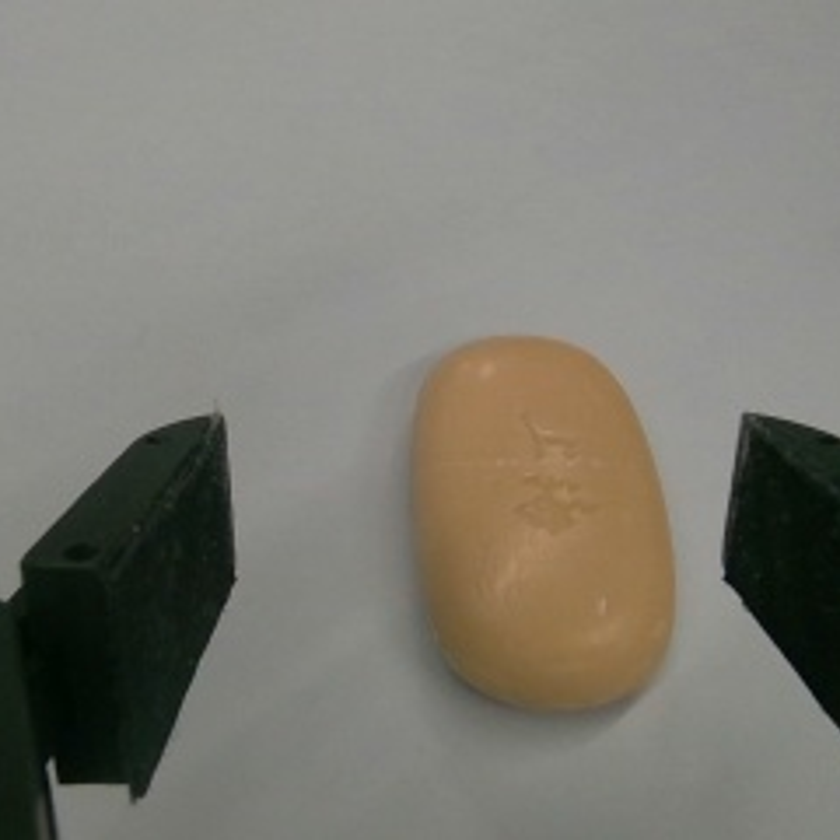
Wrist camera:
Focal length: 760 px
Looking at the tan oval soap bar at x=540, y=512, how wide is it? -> 2.1 inches
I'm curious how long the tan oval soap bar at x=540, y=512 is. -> 3.4 inches
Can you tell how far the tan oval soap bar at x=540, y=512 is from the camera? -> 6.4 inches
